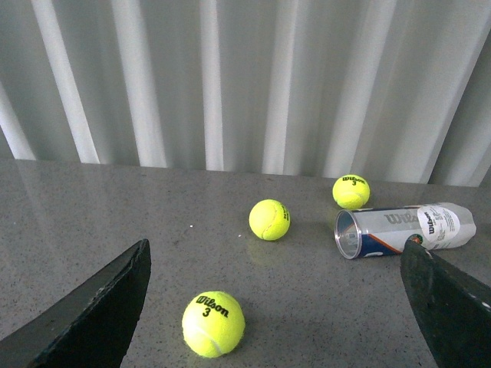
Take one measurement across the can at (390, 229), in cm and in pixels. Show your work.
Actual size ~ 21.1 cm
Opposite edges: (335, 235), (473, 221)
Size in the image = sqrt((473 - 335)**2 + (235 - 221)**2) = 139 px
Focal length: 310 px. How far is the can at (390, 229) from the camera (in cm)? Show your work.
Depth = focal length * actual size / size in the image = 310 * 21.1 / 139 = 47.1 cm
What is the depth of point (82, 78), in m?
0.599
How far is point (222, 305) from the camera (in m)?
0.324
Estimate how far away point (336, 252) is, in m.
0.494
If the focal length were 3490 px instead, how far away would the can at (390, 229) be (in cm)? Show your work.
Depth = focal length * actual size / size in the image = 3490 * 21.1 / 139 = 529.8 cm
